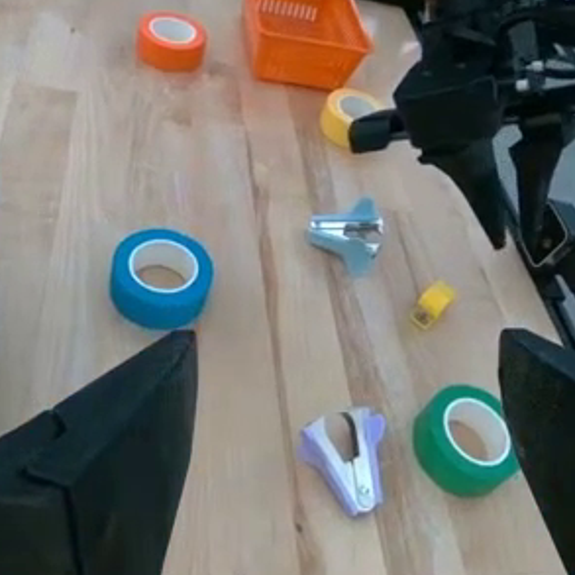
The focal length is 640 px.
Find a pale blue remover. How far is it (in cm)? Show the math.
Position in the image: (346, 234)
Edge pixels: (340, 214), (359, 274)
Size in the image = sqrt((359 - 340)^2 + (274 - 214)^2) = 63 px
Actual size ≈ 4.6 cm
Distance from the camera = focal length * actual size / size in the image = 640 * 4.6 / 63 = 46.7 cm
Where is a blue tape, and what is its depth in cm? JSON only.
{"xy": [161, 275], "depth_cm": 40.0}
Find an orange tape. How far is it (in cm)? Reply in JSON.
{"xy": [171, 42], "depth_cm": 55.6}
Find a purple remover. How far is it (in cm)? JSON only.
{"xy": [348, 456], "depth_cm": 35.3}
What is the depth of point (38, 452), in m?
0.07
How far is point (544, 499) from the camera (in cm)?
9.0
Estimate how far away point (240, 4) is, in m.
0.69
